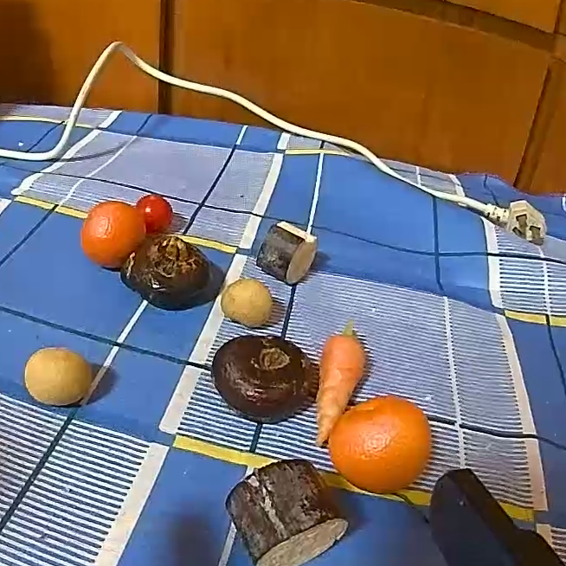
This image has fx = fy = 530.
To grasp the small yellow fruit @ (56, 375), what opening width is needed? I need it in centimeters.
2.9 cm

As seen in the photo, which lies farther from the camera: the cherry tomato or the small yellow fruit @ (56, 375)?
the cherry tomato

